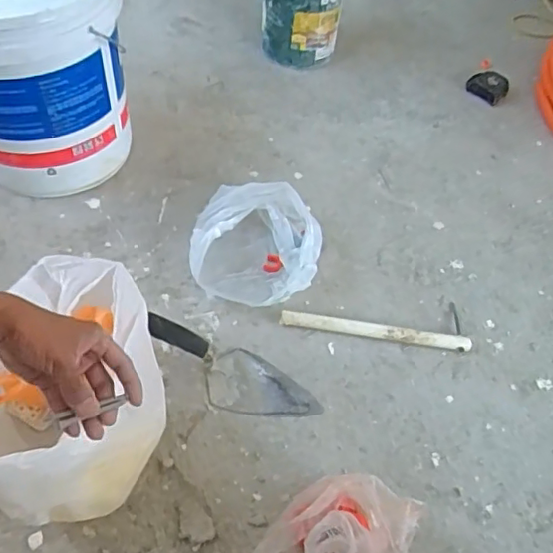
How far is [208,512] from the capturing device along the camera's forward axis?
0.684 m

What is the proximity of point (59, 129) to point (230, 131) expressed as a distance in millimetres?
351

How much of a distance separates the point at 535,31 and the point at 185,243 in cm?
106.3

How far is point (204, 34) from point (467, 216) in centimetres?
76.9

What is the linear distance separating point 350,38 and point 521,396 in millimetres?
941

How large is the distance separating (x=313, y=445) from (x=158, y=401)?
209 mm

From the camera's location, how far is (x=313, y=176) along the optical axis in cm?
106.4

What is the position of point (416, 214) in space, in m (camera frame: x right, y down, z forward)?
(0.248, -0.109, 1.015)

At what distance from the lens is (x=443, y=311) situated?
2.902 ft

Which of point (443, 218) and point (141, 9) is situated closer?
point (443, 218)

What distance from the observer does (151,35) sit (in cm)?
132.8

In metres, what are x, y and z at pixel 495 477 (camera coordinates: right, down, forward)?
(0.277, 0.254, 0.725)

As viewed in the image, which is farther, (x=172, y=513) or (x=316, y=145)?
(x=316, y=145)

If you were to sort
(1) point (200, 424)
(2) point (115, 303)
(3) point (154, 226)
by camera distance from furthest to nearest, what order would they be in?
1. (3) point (154, 226)
2. (1) point (200, 424)
3. (2) point (115, 303)

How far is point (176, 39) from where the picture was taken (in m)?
1.335

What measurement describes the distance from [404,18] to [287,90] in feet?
1.515

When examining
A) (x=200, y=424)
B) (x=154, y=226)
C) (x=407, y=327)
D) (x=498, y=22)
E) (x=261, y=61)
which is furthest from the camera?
(x=498, y=22)

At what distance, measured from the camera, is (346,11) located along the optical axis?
4.757 feet

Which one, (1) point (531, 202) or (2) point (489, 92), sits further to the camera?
(2) point (489, 92)

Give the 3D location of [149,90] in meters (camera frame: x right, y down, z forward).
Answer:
(-0.263, -0.388, 1.195)

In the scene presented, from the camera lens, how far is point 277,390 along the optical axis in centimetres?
78.5

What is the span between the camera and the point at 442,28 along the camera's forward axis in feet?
4.685

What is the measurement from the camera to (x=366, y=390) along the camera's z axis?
0.797 m
